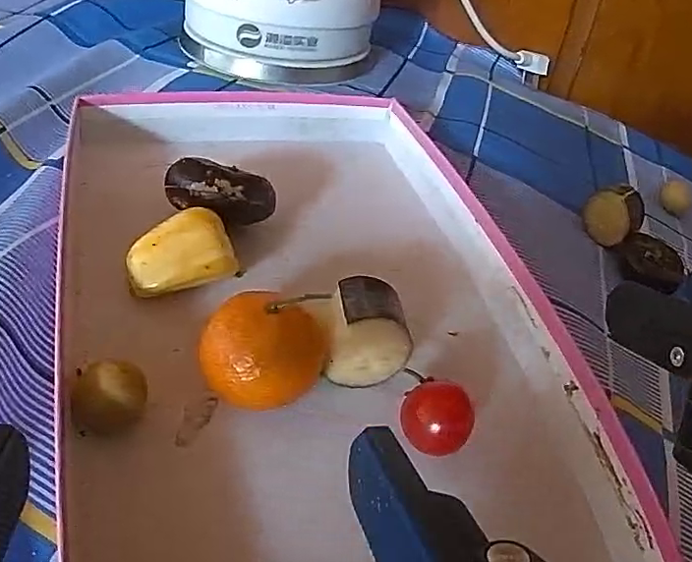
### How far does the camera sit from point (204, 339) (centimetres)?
19.4

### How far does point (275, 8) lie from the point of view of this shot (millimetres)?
377

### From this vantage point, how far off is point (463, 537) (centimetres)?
8.6

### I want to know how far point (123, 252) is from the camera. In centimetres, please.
24.8

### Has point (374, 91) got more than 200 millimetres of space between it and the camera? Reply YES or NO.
YES

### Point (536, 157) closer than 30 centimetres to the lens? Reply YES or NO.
NO

